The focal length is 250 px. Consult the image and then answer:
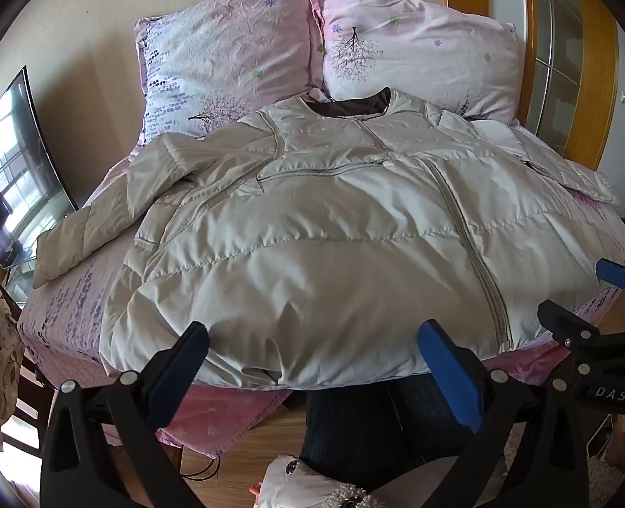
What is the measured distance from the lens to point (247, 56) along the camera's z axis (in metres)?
0.417

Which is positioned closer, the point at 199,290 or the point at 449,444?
the point at 199,290

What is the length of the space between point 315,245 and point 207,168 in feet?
0.730

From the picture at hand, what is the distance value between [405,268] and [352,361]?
0.239 feet

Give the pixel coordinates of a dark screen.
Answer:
(18, 149)

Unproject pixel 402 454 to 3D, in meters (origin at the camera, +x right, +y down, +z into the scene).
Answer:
(0.127, 0.285, 0.261)

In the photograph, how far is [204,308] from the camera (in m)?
0.138

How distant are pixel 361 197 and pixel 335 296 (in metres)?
0.107

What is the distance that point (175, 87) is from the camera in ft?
1.412

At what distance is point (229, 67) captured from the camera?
42.1cm

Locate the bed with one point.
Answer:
(59,314)

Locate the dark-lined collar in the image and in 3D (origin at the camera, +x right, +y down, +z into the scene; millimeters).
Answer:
(357, 103), at (95, -321, 470)

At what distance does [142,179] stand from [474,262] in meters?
0.404

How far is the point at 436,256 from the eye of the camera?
0.166 metres

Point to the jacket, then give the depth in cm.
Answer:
(315,232), 17.8 cm

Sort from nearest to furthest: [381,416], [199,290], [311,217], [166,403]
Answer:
1. [166,403]
2. [199,290]
3. [311,217]
4. [381,416]

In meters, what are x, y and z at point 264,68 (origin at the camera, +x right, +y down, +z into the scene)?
(-0.104, -0.403, 0.438)

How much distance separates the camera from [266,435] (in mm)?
723

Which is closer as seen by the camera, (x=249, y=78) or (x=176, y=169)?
(x=176, y=169)

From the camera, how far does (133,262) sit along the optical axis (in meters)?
0.201

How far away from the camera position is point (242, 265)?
0.528ft
